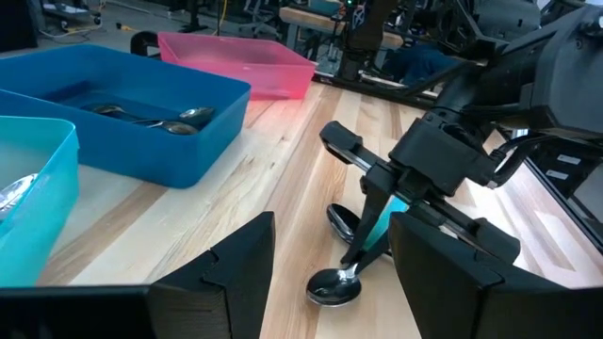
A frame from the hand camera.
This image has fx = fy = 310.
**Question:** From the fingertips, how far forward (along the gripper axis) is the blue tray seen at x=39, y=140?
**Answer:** 14.8 cm.

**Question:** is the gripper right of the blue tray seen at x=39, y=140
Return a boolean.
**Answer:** True

